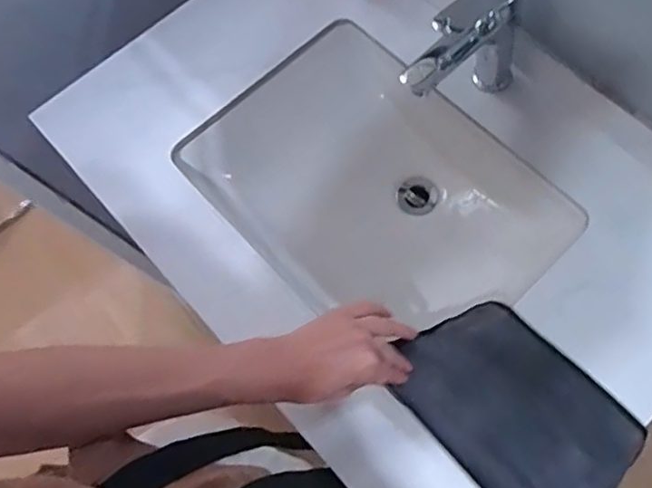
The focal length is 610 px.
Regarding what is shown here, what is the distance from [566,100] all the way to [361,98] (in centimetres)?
28.3

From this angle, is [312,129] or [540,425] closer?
[540,425]

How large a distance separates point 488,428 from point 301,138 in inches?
18.24

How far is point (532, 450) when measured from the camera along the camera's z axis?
582mm

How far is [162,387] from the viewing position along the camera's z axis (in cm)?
52.1

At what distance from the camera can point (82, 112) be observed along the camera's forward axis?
32.57 inches

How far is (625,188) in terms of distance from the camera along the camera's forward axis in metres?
0.64

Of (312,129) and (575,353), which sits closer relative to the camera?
(575,353)

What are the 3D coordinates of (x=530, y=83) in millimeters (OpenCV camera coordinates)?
(254, -200, 723)

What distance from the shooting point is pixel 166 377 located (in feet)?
1.73

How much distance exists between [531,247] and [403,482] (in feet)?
0.97

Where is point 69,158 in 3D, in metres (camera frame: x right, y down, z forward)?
(-0.302, -0.106, 0.803)

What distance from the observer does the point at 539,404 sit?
0.59 metres

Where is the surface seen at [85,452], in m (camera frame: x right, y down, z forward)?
(-0.178, 0.157, 0.521)

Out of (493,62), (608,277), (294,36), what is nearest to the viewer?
(608,277)

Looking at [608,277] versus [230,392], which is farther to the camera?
[608,277]

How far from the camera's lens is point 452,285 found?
0.75m

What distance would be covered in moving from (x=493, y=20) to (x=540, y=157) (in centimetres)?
18.6

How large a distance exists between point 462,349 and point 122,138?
482 millimetres

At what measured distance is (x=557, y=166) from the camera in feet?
2.32

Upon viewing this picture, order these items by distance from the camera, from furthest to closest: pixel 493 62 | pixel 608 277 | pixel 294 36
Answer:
pixel 294 36, pixel 493 62, pixel 608 277

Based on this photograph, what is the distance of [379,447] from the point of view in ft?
2.05

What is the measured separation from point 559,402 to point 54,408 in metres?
0.43
